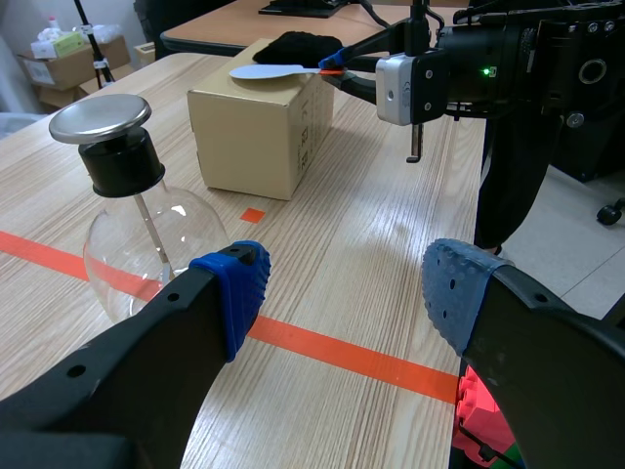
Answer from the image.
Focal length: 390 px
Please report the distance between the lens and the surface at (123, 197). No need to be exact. 203 mm
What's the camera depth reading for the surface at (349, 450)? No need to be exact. 222 mm
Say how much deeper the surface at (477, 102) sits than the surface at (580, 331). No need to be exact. 221 mm
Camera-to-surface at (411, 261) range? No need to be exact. 330 mm
